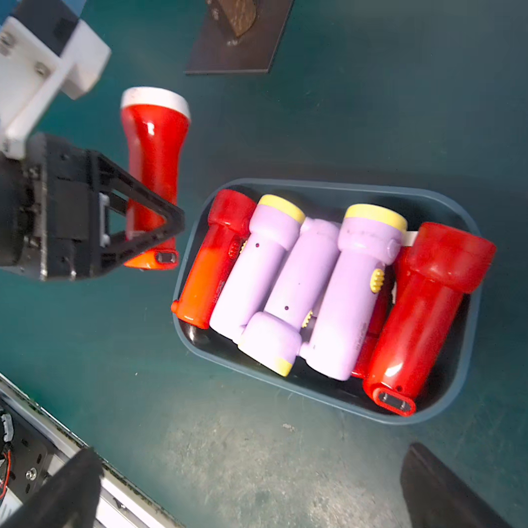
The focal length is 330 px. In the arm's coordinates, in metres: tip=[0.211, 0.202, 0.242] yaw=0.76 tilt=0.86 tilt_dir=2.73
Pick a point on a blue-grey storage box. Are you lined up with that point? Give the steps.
Blue-grey storage box: at (467, 314)
Where the gripper would land if lowered vertically: (347, 422)
Gap right in the image ≈ 0.093 m
Gap up in the image ≈ 0.070 m
Image right, in the arm's axes = (cos(yaw), sin(yaw)) = (cos(0.76), sin(0.76)) = (0.725, 0.689)
Image up, in the arm's axes = (-sin(yaw), cos(yaw)) = (-0.689, 0.725)
Move = gap right × image right + gap up × image up = 0.093 × (0.725, 0.689) + 0.070 × (-0.689, 0.725) = (0.019, 0.115) m
Goal = tip + move = (0.211, 0.202) + (0.019, 0.115) = (0.230, 0.317) m
Length of the move = √(0.019² + 0.115²) = 0.117 m
Lined up (within 0.02 m)? 0.117 ≥ 0.02, so no
